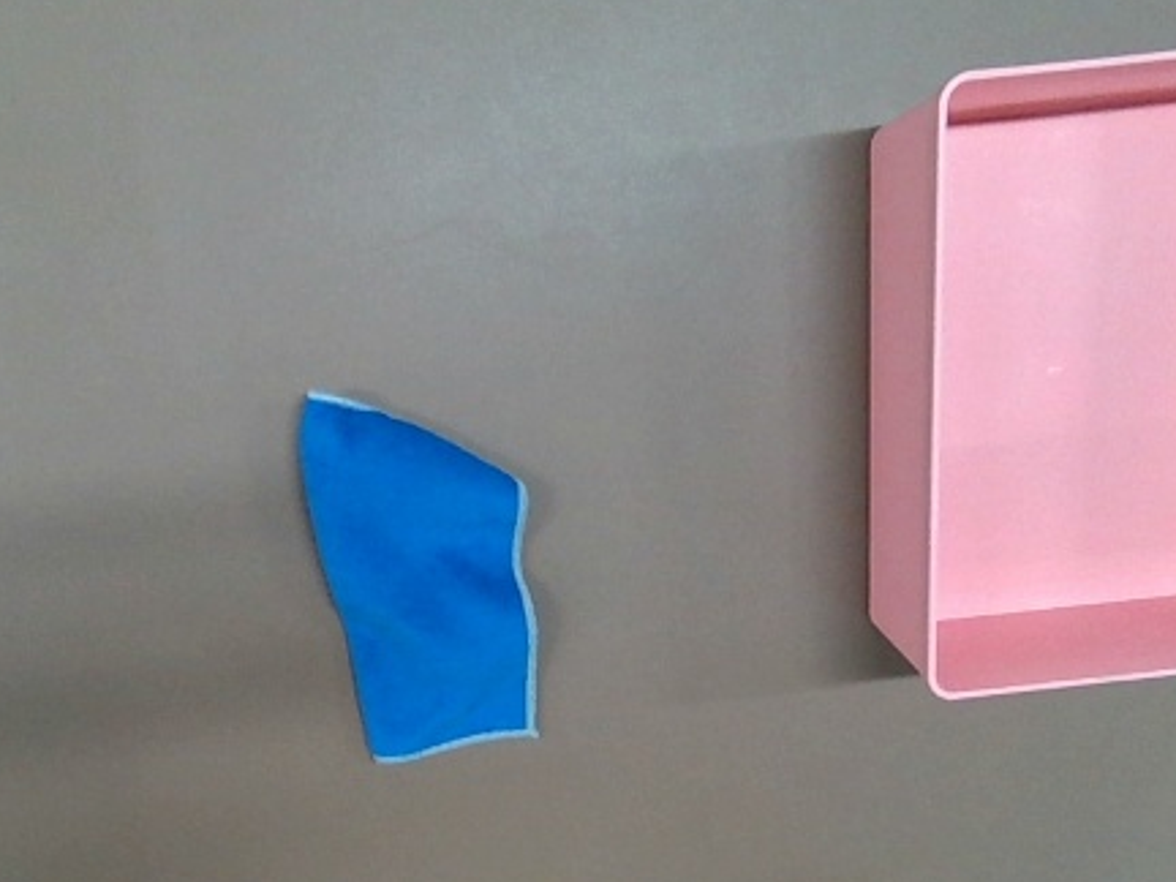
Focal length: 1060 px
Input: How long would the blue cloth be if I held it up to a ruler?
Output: The maximum extent of the blue cloth is roughly 21 cm.
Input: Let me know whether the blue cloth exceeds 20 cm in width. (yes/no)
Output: no
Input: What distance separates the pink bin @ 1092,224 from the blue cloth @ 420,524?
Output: The pink bin @ 1092,224 and the blue cloth @ 420,524 sit about 43 cm from each other.
